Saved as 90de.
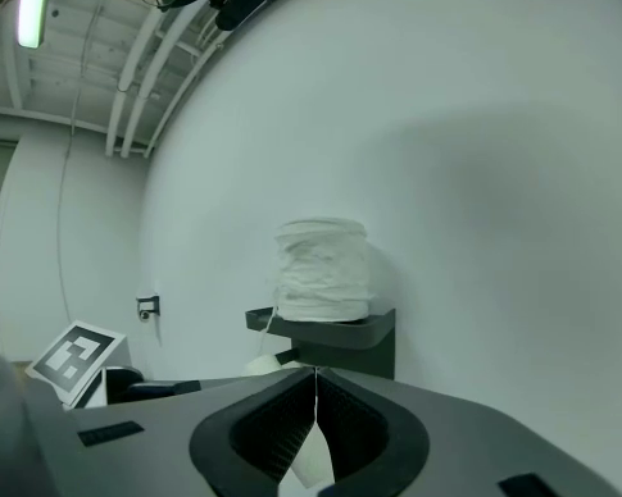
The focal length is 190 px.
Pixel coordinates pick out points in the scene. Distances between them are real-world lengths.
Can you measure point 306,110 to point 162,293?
0.933 m.
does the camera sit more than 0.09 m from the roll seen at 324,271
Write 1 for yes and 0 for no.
1
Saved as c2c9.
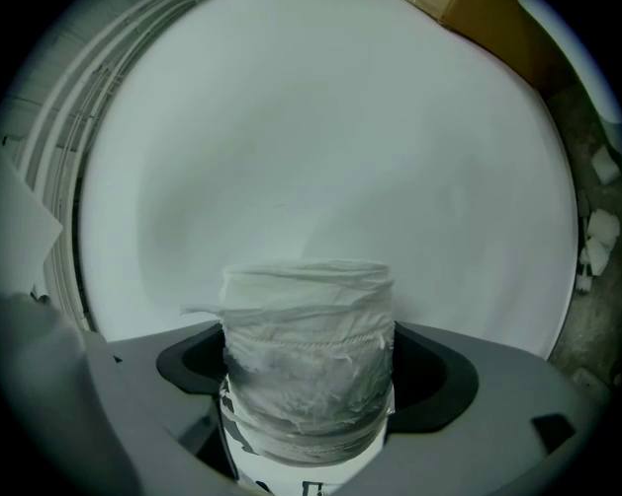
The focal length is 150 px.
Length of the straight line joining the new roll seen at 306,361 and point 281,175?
0.149 m.
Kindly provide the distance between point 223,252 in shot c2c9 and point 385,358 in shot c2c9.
0.169 m.
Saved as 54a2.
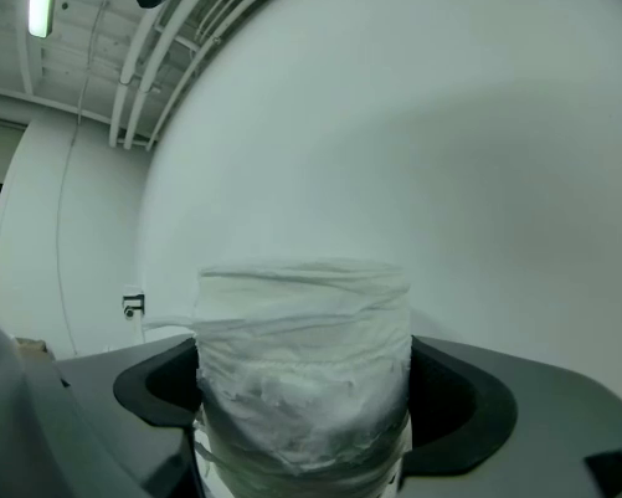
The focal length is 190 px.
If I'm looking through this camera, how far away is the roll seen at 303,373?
0.057 m.
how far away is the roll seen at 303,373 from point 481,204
0.138 m.
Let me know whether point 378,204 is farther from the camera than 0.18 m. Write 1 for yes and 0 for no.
0
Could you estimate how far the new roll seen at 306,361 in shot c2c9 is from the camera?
0.053 m.
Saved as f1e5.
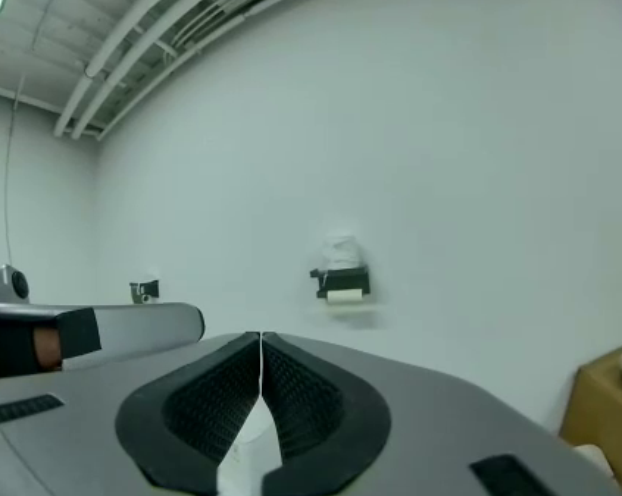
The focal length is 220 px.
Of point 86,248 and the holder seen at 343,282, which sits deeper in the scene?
Point 86,248.
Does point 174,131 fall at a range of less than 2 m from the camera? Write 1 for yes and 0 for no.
1
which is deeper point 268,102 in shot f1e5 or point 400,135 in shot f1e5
Point 268,102 in shot f1e5.
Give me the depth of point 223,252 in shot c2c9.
0.150 m.
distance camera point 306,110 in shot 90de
0.335 m.
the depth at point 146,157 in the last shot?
1.119 m.
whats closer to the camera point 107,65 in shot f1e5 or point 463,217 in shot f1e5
Point 463,217 in shot f1e5.
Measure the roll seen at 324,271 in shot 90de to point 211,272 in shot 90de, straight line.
0.400 m.
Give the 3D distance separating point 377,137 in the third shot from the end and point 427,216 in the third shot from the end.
0.094 m.
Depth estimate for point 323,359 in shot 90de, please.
0.248 m.
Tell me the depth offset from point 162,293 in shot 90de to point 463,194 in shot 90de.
-0.596 m.
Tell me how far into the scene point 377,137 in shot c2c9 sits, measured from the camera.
0.125 m.
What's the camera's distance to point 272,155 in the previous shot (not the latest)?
0.220 m.
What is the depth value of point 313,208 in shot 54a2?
0.173 m.
